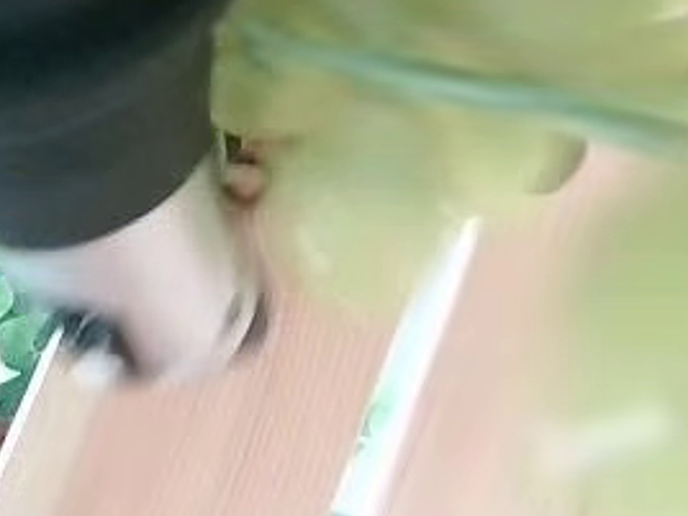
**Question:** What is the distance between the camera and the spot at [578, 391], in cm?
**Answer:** 9.8

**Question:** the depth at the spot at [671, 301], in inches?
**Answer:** 3.6

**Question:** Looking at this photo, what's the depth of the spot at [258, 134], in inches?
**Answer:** 4.9

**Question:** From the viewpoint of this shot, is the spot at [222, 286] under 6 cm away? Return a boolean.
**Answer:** false

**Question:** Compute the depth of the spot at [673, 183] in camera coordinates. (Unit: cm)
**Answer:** 9.3

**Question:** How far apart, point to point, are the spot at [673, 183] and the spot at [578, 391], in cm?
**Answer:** 2.6

